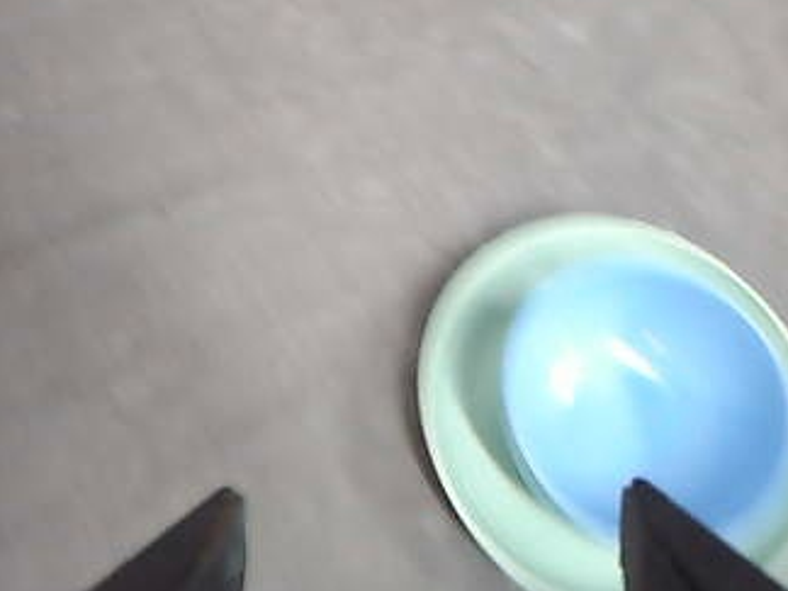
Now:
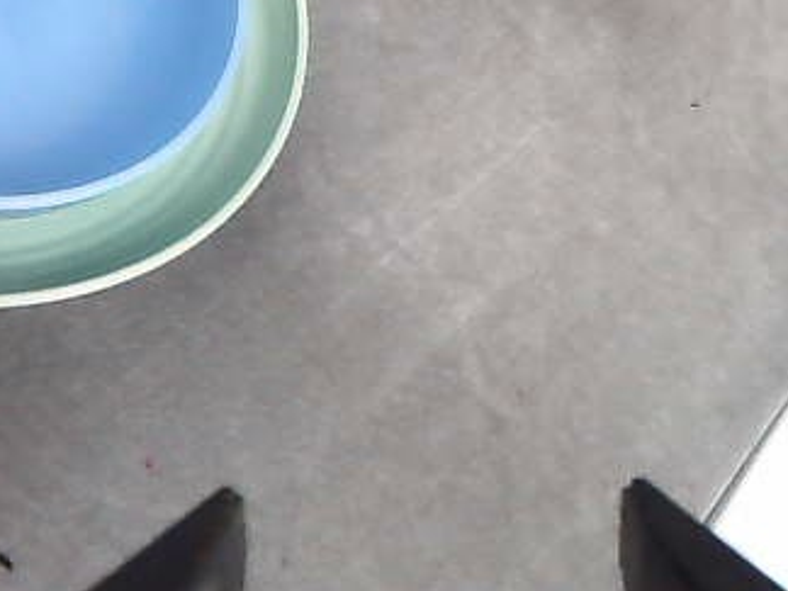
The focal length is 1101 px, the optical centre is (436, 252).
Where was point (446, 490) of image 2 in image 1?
out of view
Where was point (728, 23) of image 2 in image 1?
out of view
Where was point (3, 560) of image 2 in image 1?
out of view
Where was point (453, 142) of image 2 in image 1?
out of view
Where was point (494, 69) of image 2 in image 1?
out of view
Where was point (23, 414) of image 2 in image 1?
out of view
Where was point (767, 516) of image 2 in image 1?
out of view
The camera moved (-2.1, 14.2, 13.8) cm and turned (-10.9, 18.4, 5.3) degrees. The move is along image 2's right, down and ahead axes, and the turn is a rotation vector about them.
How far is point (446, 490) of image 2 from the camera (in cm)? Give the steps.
Same point in image 1: out of view, so can't triangulate
Estimated depth ≈ 35.0 cm
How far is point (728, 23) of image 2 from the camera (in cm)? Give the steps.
Same point in image 1: out of view, so can't triangulate
Estimated depth ≈ 49.4 cm
